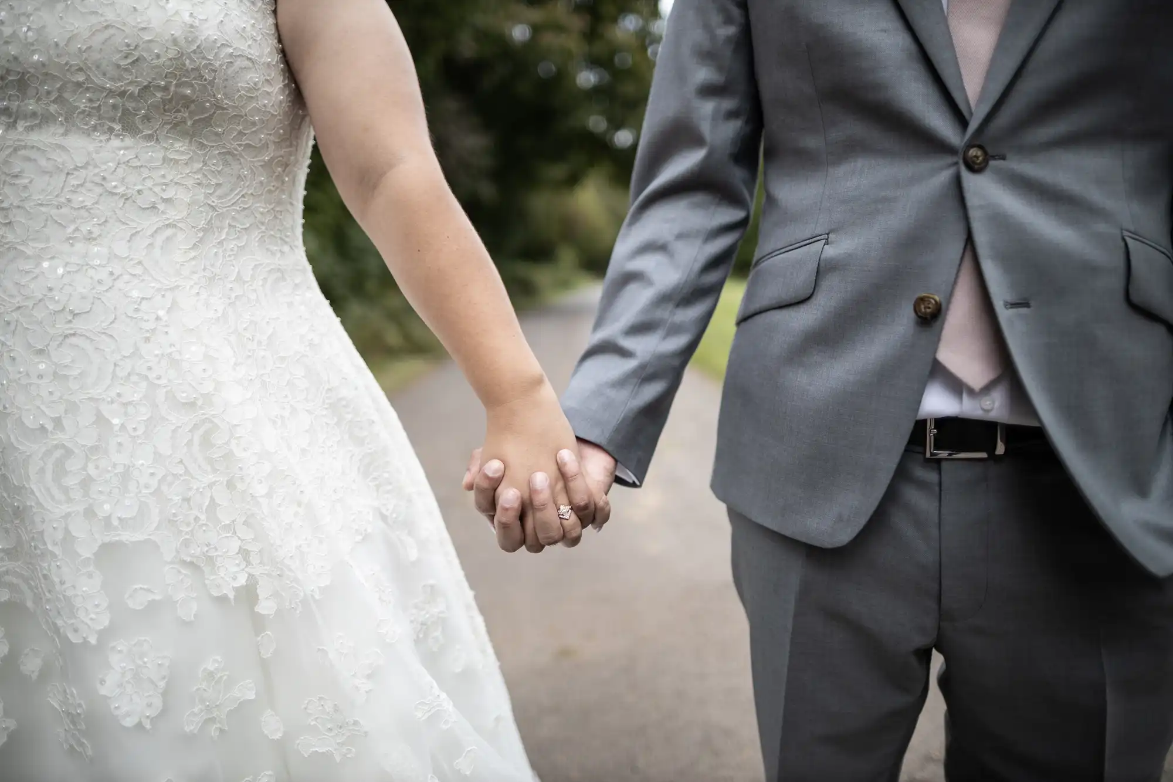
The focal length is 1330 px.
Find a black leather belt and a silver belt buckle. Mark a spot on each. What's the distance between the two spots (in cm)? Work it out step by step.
Black leather belt: pixel (971, 438), depth ~ 115.3 cm
Silver belt buckle: pixel (958, 453), depth ~ 115.4 cm
Gap in the image plane ~ 1.7 cm
Depth gap = 115.4 - 115.3 = 0.1 cm
Straight-line distance = sqrt(gap in the image plane**2 + depth gap**2) = sqrt(1.7**2 + 0.1**2) = 1.7 cm
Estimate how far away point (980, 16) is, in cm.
114.5
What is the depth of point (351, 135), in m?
1.19
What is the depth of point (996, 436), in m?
1.15
